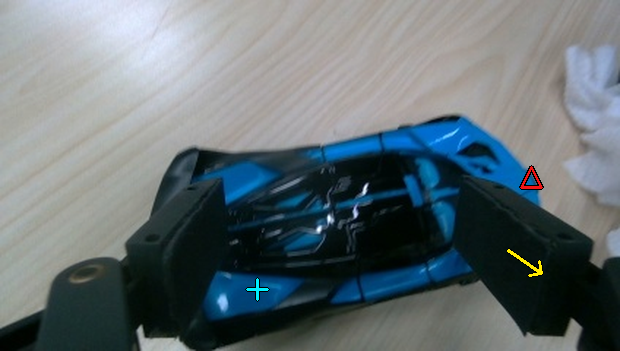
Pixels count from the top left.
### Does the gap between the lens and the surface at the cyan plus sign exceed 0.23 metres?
no

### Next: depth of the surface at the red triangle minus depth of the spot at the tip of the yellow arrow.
0.054 metres

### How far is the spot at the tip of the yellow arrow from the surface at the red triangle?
0.068 metres

